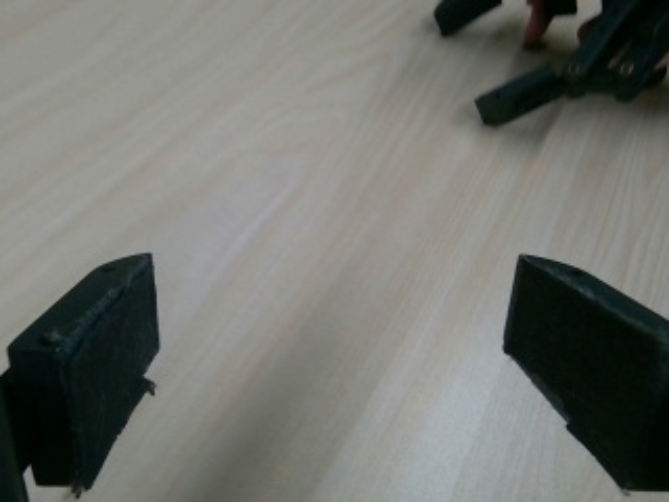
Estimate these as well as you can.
- At what distance from the camera does the surface at [352, 61] appear?
- About 281 millimeters.
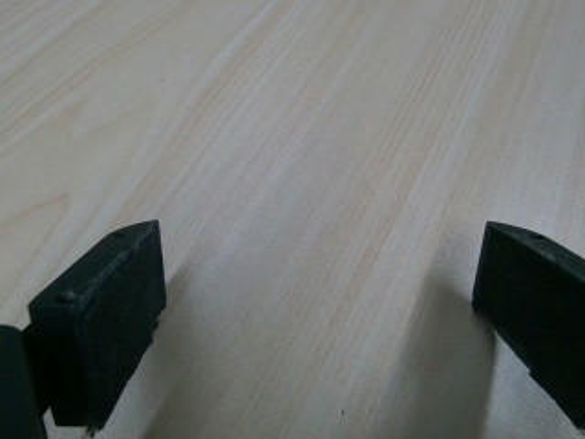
- At what distance from the camera does the surface at [507, 218] appear?
- About 118 millimeters.
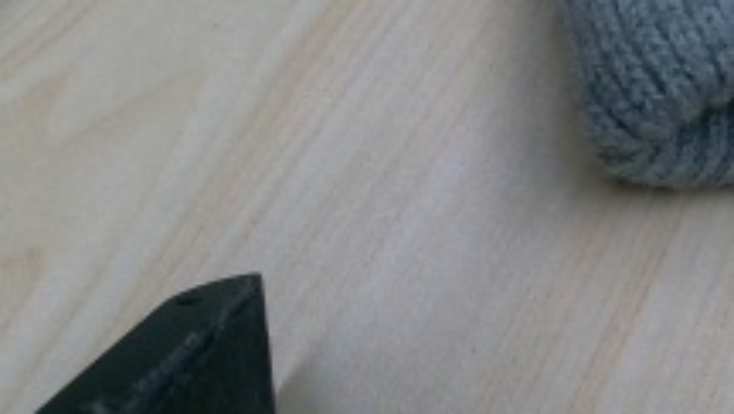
- At what distance from the camera does the surface at [83, 62] appear?
- About 150 millimeters.
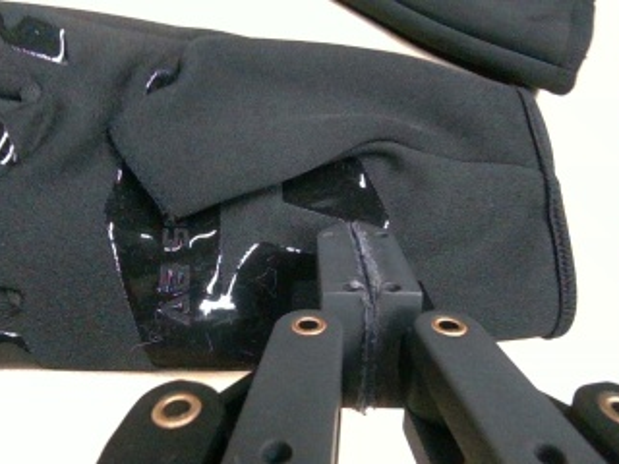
- At what distance from the camera does the surface at [89, 66] appear?
- About 132 millimeters.
